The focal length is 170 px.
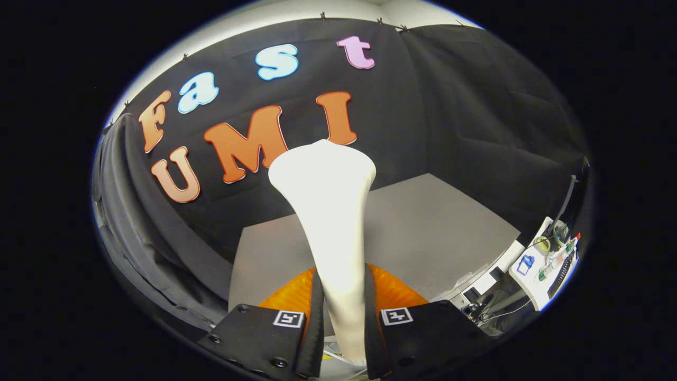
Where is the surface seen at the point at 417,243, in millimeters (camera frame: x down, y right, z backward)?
(84, 119, -250)

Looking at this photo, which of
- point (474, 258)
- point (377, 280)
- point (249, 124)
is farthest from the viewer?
point (249, 124)

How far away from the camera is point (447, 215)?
28.9 cm

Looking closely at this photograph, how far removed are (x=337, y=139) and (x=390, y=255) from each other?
0.744 m

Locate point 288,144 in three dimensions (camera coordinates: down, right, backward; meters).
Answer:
(-0.284, -0.252, -0.743)

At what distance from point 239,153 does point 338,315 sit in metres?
0.783

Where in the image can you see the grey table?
(449, 233)

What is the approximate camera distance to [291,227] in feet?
1.205

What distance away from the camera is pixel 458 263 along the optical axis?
19.9 cm

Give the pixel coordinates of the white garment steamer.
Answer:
[330,211]

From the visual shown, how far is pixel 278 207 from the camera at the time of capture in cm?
84.3

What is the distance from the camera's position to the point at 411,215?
1.011ft

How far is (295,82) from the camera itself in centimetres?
61.3

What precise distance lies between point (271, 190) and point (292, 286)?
766mm

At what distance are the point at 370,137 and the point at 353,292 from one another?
36.20 inches

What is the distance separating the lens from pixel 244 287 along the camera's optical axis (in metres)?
0.232

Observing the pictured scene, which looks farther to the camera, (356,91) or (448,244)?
(356,91)

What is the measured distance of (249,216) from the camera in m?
0.796

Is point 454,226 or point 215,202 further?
point 215,202
